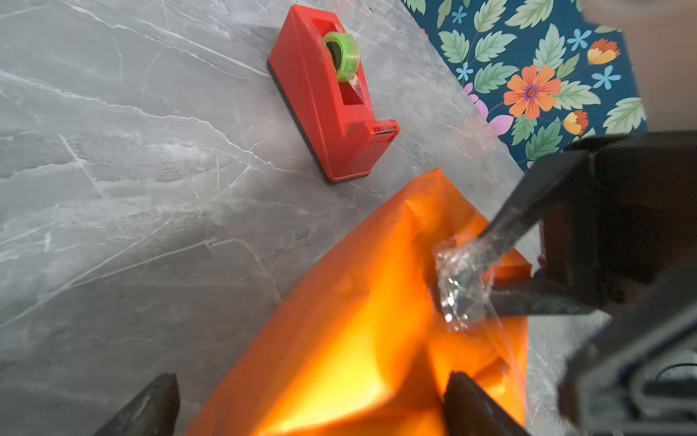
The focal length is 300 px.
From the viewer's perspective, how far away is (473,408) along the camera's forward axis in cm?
8.3

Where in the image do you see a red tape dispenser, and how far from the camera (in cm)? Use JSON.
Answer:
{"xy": [334, 94], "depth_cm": 27.3}

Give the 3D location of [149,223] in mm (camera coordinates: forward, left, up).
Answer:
(190, 133, -3)

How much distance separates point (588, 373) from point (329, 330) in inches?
2.47

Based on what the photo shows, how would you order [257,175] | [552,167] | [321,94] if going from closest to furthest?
[552,167]
[257,175]
[321,94]

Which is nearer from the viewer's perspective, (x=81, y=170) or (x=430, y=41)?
(x=81, y=170)

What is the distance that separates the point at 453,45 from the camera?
26.11 inches

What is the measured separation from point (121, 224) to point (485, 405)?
20.9cm

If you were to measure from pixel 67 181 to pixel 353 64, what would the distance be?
240mm

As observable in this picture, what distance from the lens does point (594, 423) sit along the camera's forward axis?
7.9 cm

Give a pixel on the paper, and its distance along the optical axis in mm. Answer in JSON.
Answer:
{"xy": [343, 343], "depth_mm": 87}

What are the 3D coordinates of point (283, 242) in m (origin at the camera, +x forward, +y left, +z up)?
(0.241, 0.054, -0.019)

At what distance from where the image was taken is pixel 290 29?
0.943 ft

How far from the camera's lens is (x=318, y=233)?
0.27 m

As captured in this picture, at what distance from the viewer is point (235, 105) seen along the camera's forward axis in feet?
0.90

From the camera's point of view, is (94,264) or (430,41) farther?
(430,41)

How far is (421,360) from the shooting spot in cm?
10.2

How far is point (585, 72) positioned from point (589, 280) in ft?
1.92

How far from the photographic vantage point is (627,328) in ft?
0.26
